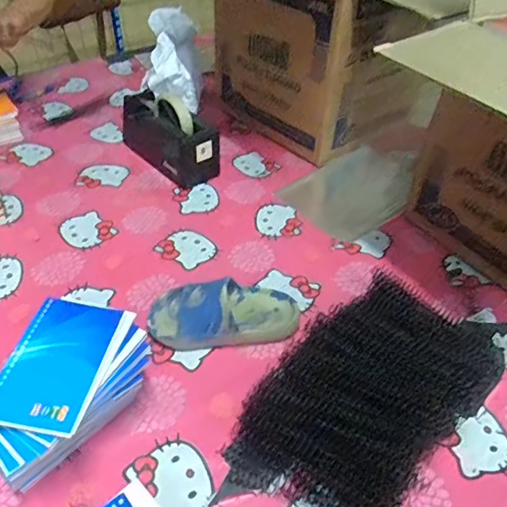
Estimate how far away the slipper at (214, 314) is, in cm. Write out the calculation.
Opposite edges: (147, 319), (298, 306)
Physical size across the line of sight ≈ 17.9 cm
Size in the image = √((298 - 147)² + (319 - 306)²) = 152 px
Focal length ≈ 490 px
Depth = focal length × physical size / size in the image = 490 × 17.9 / 152 = 57.7 cm
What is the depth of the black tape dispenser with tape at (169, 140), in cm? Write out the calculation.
Opposite edges: (122, 109), (220, 171)
Physical size across the line of sight ≈ 19.9 cm
Size in the image = √((220 - 122)² + (171 - 109)²) = 116 px
Depth = focal length × physical size / size in the image = 490 × 19.9 / 116 = 84.1 cm
